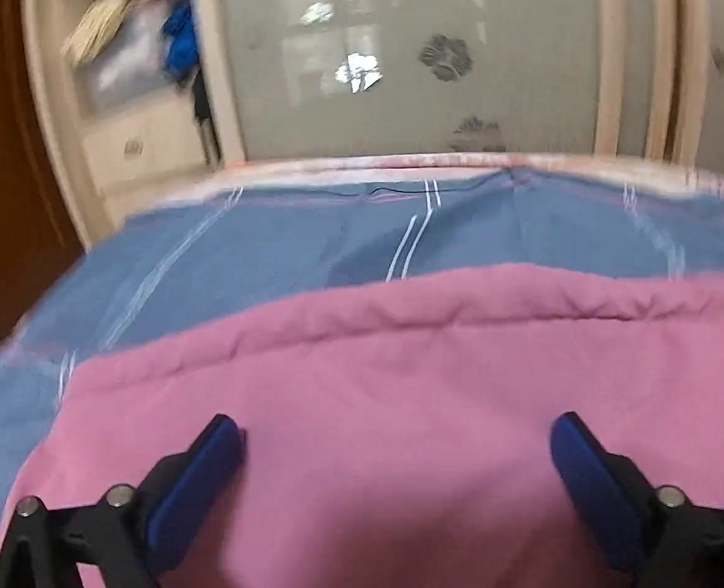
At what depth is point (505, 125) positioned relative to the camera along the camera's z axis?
2.185ft

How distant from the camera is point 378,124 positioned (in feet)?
2.339

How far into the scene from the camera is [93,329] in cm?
30.8

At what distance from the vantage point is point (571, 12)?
48.8cm

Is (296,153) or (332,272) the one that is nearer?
(332,272)

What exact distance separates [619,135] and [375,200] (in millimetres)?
610

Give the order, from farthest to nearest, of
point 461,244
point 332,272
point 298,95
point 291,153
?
point 291,153 → point 298,95 → point 461,244 → point 332,272

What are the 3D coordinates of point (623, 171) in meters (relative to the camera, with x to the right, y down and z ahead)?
(0.460, -0.227, 0.537)

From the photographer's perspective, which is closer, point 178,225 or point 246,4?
point 178,225

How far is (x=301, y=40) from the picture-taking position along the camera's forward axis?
61.9 centimetres

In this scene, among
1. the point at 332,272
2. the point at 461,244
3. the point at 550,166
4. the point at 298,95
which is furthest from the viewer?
the point at 298,95

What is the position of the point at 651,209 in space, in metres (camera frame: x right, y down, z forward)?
(0.412, -0.128, 0.423)

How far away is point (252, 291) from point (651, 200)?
56.9 centimetres

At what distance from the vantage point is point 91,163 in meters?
0.898

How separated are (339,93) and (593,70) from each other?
509 mm

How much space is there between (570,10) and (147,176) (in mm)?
1089

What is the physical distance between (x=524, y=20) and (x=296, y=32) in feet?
1.428

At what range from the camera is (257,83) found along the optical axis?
68.4 centimetres

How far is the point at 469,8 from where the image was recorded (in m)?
0.535

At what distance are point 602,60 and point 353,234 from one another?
0.631 metres

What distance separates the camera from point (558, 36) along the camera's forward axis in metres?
0.529

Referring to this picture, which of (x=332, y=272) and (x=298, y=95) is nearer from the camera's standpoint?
(x=332, y=272)

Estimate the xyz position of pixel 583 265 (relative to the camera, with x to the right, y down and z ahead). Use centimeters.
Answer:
(21.6, -3.0, 32.8)
